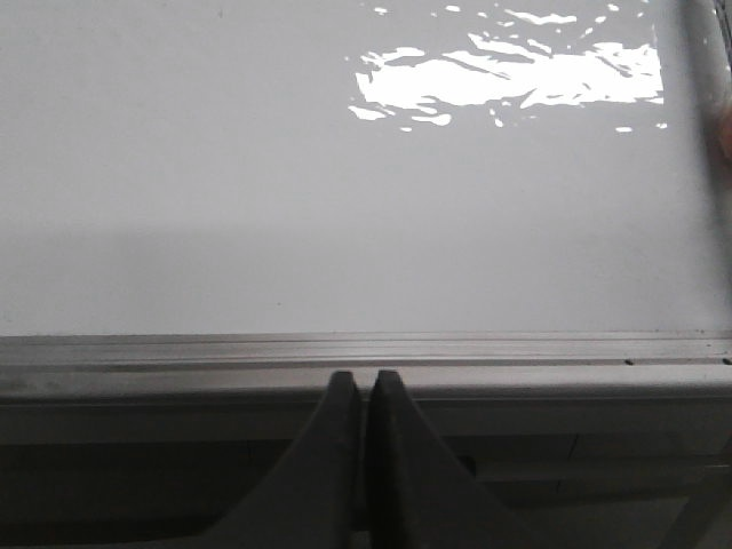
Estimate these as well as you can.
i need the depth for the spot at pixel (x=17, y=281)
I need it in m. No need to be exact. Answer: 0.19 metres.
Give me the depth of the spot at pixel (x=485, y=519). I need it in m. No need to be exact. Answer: 0.07 metres.
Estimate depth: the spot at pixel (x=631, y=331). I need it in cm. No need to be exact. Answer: 20 centimetres.
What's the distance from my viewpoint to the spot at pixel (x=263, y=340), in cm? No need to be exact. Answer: 19 centimetres.
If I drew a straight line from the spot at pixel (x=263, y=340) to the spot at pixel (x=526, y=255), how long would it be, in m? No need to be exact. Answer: 0.10 metres.
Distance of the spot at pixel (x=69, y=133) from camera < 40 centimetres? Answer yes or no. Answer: Yes.
